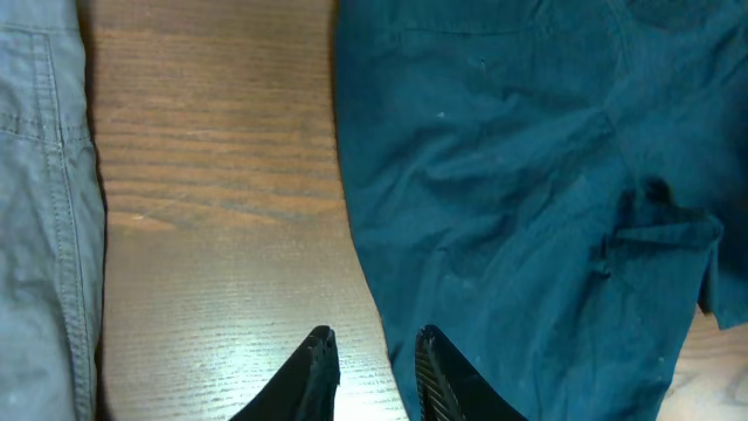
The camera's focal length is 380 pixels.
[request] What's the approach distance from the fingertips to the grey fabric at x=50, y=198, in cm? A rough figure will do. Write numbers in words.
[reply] fourteen centimetres
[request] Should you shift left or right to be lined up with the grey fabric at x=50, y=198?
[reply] left
